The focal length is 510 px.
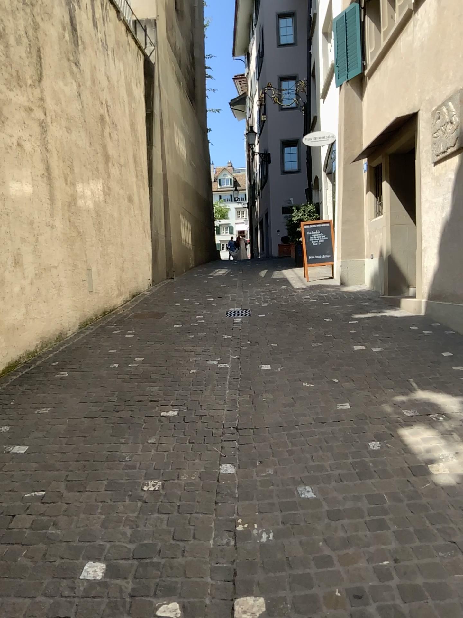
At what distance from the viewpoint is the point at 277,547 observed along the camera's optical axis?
7.36 feet

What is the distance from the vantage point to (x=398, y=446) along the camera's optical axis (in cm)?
304

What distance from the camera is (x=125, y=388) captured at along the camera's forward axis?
422cm

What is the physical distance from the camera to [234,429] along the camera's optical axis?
135 inches

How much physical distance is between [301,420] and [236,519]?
3.91 ft

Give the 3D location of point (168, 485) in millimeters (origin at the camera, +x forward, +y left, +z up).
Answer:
(2762, 343, -959)

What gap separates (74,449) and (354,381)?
2245 mm

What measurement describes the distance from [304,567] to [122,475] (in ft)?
3.88

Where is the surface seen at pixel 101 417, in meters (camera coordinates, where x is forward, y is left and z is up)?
(3.65, 0.94, -0.79)

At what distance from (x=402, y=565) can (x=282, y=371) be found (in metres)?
2.53

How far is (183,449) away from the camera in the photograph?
3174 millimetres

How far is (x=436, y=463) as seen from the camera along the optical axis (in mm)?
2820

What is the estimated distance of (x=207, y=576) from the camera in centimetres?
209

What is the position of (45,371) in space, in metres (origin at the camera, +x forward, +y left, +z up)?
(4.76, 1.74, -0.60)

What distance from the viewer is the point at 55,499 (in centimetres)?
264

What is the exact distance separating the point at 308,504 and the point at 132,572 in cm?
90

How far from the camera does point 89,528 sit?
94.6 inches
